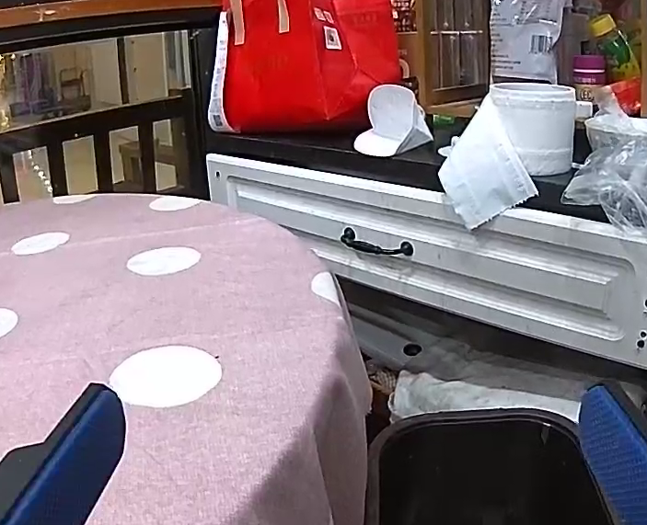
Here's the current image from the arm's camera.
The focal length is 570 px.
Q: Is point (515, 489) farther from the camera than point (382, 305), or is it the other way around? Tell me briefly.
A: Point (382, 305), I'd say.
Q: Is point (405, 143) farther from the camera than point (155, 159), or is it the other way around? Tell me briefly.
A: Point (155, 159), I'd say.
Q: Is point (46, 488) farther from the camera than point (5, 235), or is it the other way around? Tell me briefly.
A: Point (5, 235), I'd say.
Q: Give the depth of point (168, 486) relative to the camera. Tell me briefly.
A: Maybe 9.8 inches.
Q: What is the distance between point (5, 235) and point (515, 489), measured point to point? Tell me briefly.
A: Best guess: 26.3 inches.
